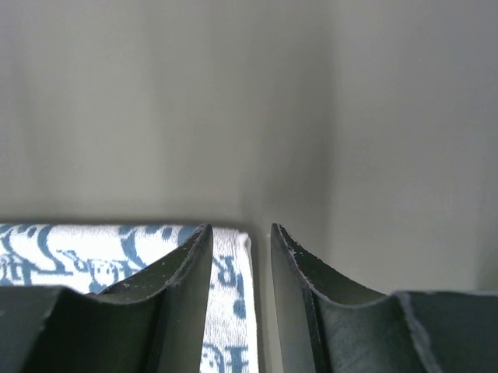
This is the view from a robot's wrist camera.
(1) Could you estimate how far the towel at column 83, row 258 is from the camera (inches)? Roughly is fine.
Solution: 8
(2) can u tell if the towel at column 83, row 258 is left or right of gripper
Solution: left
